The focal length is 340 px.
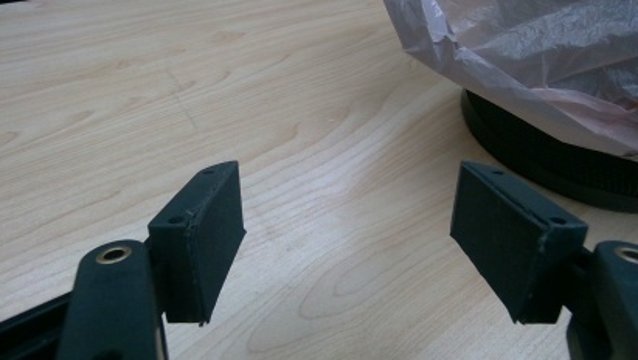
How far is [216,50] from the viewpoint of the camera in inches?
13.16

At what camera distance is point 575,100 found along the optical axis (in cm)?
15.8

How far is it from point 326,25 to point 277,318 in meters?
0.329

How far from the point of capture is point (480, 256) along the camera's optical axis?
0.302 ft

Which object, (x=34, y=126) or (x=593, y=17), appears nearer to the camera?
(x=593, y=17)

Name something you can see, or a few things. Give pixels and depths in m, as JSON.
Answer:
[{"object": "bag", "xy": [536, 47], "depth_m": 0.161}, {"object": "round black bin", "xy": [536, 160], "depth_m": 0.230}]

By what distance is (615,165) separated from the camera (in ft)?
0.722

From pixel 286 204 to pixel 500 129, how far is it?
16.8 cm

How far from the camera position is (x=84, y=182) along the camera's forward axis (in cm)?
21.7

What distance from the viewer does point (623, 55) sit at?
0.477 feet

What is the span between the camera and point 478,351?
0.535ft

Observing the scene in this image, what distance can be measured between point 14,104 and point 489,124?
0.368 meters

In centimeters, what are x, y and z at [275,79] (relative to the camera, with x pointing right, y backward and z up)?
(-3.9, -30.6, 9.1)

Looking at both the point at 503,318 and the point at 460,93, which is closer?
the point at 503,318

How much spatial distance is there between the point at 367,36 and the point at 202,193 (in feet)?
1.117

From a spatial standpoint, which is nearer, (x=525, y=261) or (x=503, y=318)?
(x=525, y=261)

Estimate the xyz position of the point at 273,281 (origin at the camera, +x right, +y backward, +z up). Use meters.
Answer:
(-0.024, -0.181, -0.055)

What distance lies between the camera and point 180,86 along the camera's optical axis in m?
0.292
